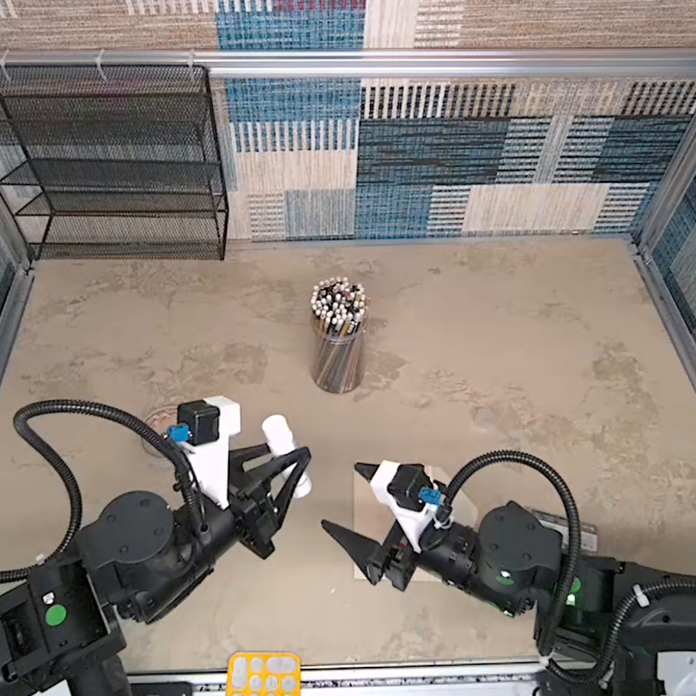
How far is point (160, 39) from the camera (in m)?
0.945
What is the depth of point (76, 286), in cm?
118.4
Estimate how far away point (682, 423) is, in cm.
98.7
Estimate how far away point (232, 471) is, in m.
0.600
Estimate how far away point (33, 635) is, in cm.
49.8
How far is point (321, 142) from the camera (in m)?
1.098
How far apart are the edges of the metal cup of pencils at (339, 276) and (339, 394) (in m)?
0.200
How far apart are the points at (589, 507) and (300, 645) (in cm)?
43.5
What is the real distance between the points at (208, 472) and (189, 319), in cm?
59.8
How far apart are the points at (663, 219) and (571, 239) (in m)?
0.160
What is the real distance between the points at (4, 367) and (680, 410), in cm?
107.4
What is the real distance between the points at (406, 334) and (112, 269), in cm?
54.8
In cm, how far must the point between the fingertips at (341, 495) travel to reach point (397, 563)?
10.7
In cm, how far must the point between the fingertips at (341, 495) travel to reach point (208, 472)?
19.8
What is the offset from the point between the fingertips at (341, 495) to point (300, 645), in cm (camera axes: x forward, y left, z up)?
9.4, 4.5, -21.1
